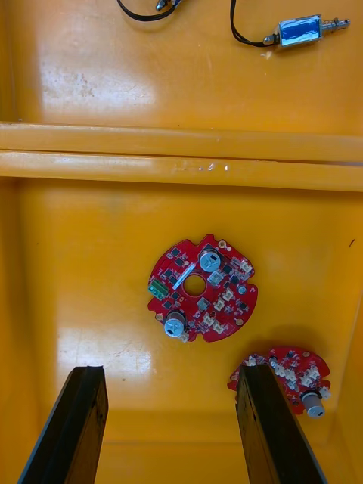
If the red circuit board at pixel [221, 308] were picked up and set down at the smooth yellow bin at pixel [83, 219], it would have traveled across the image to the left.
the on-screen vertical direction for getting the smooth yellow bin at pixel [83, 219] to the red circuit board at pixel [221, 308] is down
